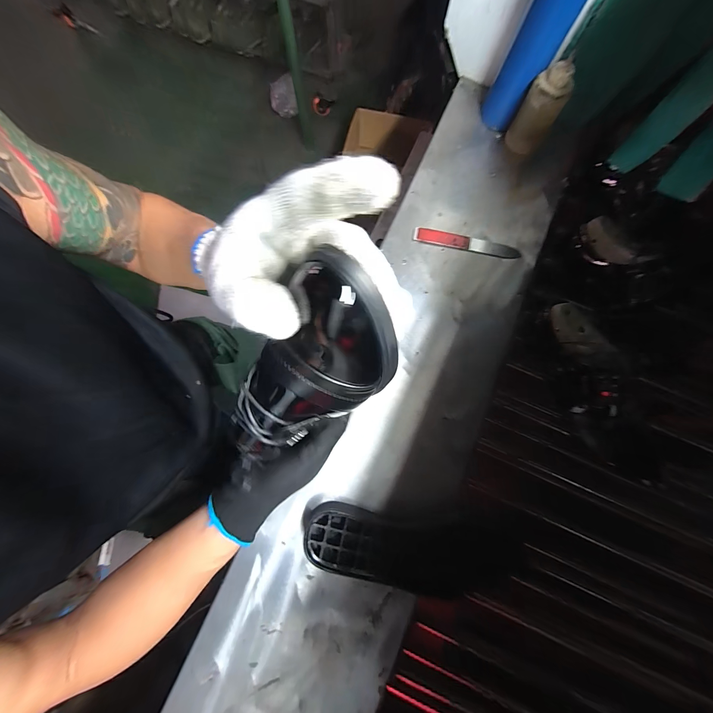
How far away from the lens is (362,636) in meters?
0.37

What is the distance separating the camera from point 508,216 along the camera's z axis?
48.5 cm

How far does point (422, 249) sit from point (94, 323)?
41.6cm

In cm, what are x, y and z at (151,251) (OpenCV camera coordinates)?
(-22.2, -11.4, 32.8)

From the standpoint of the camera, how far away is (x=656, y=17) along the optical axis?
0.39 metres

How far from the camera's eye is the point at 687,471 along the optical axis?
0.45 metres

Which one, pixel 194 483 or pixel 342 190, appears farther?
pixel 194 483

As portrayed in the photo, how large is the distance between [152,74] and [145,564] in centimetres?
216.6

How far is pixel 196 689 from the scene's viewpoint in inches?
14.15

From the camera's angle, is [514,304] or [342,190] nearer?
[342,190]

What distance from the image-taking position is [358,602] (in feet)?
1.26

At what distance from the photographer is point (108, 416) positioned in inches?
10.95

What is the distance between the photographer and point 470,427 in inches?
16.36

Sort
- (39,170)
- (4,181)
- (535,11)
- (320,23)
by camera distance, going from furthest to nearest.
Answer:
(320,23) > (535,11) > (39,170) > (4,181)

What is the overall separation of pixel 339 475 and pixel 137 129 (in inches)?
86.62

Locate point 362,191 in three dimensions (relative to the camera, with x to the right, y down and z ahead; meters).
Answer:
(0.003, -0.075, 0.137)

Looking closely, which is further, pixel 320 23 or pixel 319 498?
pixel 320 23

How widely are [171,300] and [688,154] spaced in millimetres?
908

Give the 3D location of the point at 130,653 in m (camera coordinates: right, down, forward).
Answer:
(-0.220, 0.290, 0.295)

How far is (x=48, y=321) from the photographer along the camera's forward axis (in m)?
0.20

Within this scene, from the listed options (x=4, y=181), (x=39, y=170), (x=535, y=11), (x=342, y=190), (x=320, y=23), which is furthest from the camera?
(x=320, y=23)

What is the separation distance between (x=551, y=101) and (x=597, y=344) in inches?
13.71

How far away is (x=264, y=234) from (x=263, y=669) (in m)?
0.49
